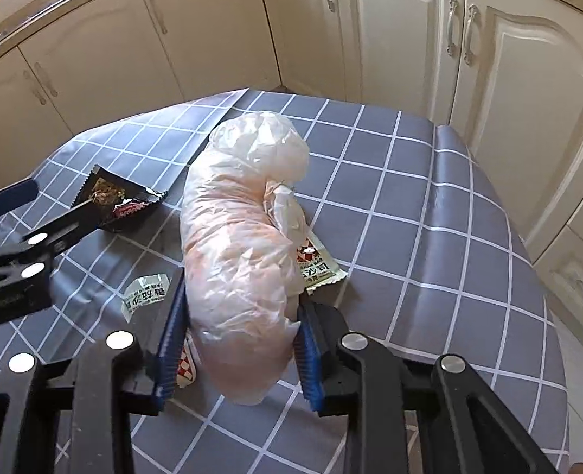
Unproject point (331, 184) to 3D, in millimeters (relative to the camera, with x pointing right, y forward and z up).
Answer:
(28, 232, 36)

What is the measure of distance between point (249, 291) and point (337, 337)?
0.028 m

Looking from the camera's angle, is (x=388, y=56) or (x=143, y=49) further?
(x=143, y=49)

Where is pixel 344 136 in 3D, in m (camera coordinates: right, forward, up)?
(0.043, 0.256, 0.079)

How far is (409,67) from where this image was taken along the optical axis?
76.5 cm

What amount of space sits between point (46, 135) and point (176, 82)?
1.689ft

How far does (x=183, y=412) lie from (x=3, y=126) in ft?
3.743

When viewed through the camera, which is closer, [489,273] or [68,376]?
[68,376]

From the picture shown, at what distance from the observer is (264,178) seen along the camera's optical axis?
130 millimetres

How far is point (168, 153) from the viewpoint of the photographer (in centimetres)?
27.6

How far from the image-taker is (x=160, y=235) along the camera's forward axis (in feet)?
0.749

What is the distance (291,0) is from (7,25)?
1.258 m

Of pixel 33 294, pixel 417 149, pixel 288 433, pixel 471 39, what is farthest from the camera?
pixel 471 39

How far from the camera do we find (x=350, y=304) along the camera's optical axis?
18.4cm

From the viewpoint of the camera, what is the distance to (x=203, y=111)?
302 mm

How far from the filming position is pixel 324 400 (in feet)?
0.233

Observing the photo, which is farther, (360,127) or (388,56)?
(388,56)

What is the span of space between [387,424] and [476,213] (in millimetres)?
186

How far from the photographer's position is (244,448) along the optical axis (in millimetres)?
147

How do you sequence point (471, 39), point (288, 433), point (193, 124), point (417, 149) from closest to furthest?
point (288, 433), point (417, 149), point (193, 124), point (471, 39)

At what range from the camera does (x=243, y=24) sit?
1062 millimetres

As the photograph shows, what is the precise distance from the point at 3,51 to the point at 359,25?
107.7cm

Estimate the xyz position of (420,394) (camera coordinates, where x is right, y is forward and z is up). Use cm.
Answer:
(3.3, 7.3, -3.9)
